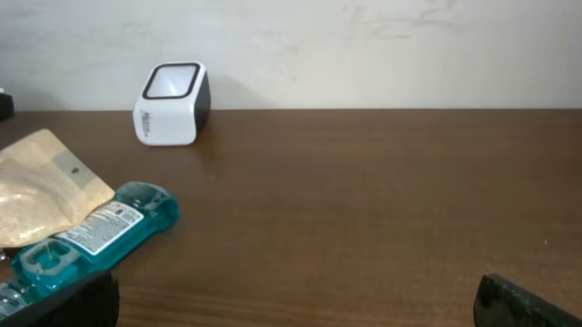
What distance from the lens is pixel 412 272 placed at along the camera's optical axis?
1.040ft

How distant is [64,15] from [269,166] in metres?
0.447

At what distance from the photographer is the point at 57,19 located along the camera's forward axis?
0.616 m

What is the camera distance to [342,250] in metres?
0.344

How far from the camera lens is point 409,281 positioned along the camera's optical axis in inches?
12.16

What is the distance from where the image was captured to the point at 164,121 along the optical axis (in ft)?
1.724

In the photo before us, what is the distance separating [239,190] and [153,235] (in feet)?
0.352

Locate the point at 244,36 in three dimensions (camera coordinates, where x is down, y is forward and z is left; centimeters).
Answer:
(-20.1, 58.7, 7.4)

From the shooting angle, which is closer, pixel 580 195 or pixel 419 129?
pixel 580 195

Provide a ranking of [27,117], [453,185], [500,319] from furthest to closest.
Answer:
[27,117] > [453,185] > [500,319]

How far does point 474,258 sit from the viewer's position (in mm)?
325

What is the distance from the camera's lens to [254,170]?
476mm

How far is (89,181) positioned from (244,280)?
18.7cm

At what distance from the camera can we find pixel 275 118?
23.91 inches

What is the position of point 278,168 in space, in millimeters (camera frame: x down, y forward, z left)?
(6, 475, 15)

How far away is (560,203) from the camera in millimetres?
377

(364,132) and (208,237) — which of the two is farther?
(364,132)

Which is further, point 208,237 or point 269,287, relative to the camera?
point 208,237

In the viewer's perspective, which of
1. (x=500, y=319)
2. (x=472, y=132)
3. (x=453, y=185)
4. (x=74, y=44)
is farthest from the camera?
(x=74, y=44)

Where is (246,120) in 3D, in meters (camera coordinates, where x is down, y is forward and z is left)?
(-0.070, 0.610, 0.072)

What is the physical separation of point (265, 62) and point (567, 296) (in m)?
0.487

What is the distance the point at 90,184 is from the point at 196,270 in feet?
0.468

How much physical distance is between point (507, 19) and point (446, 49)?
8.8cm
